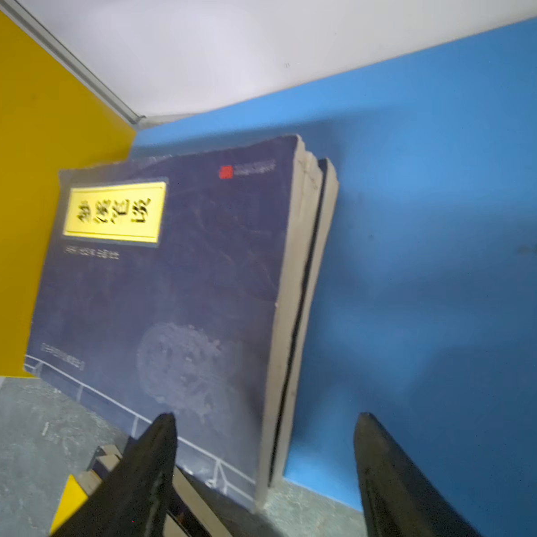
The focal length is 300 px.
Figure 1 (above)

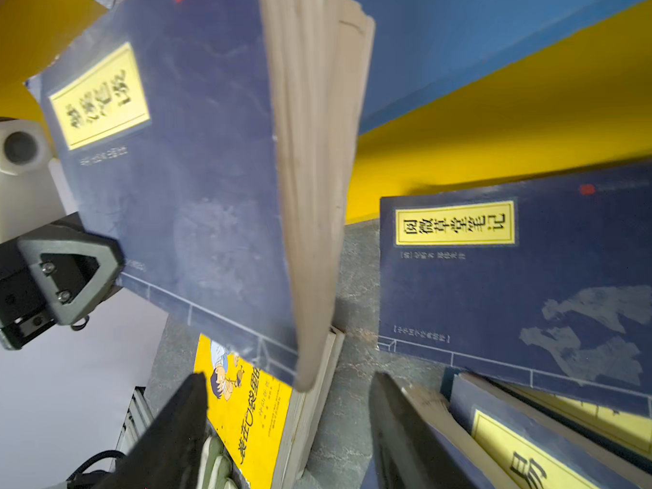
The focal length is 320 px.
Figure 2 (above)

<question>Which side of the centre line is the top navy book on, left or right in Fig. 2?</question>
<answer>Left</answer>
